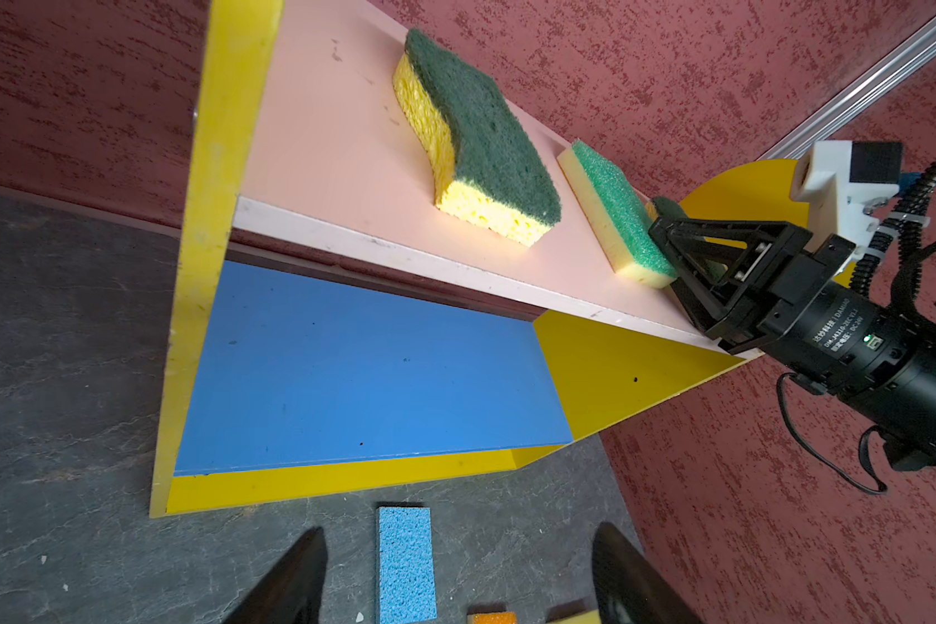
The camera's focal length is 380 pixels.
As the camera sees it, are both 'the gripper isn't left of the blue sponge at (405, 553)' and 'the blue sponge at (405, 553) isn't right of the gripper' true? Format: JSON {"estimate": "yes"}
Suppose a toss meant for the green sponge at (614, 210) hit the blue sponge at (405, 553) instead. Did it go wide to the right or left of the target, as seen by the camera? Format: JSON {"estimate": "left"}
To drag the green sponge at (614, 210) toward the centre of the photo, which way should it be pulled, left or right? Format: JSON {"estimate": "left"}
